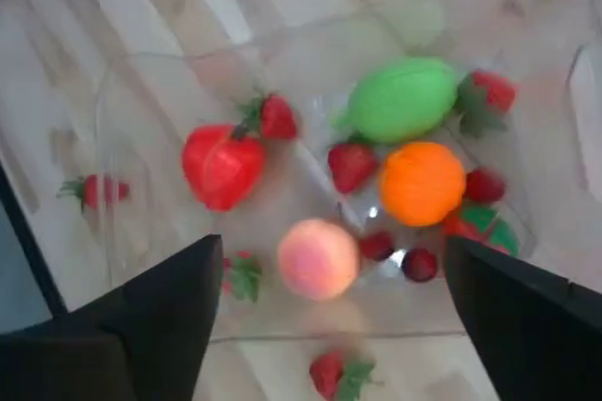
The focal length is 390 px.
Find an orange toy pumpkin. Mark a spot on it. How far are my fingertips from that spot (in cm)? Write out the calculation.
Where the fingertips would meet: at (347, 253), depth ≈ 10.9 cm
Orange toy pumpkin: at (424, 174), depth ≈ 23.2 cm
Forward = object depth - fingertip depth = 23.2 - 10.9 = 12.3 cm
Right of the fingertips ≈ 5.8 cm
Down from the fingertips ≈ -2.6 cm
Distance = sqrt(forward^2 + right^2 + down^2) = sqrt(12.3^2 + 5.8^2 + (-2.6)^2) = 13.8 cm
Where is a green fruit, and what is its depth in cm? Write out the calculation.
Position in the image: (402, 98)
Opposite edges: (351, 126), (456, 74)
Size in pixels = sqrt((456 - 351)^2 + (126 - 74)^2) = 117 px
Real size ≈ 7.1 cm
Depth = focal length * real size / size in pixels = 390 * 7.1 / 117 = 23.7 cm
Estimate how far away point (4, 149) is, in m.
0.395
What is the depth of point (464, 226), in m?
0.227
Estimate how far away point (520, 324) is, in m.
0.077
